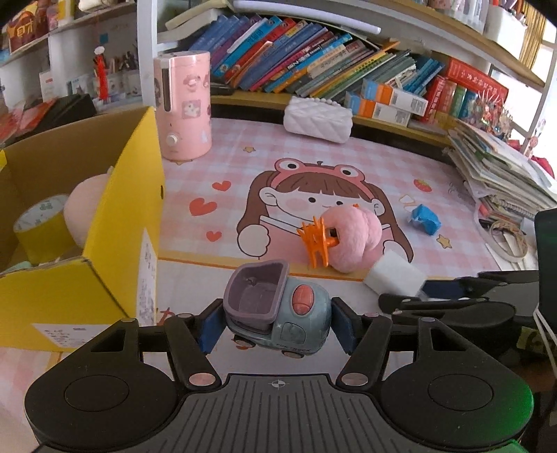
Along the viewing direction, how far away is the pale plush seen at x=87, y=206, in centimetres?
17.9 centimetres.
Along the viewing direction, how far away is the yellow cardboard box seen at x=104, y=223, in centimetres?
11.7 centimetres.
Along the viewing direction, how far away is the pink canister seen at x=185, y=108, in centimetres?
30.4 centimetres.
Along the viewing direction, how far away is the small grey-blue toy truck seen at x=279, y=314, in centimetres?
11.8 centimetres.
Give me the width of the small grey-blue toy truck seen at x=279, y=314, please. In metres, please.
0.054 metres.
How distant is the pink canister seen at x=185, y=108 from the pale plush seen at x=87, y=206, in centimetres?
19.9 centimetres.
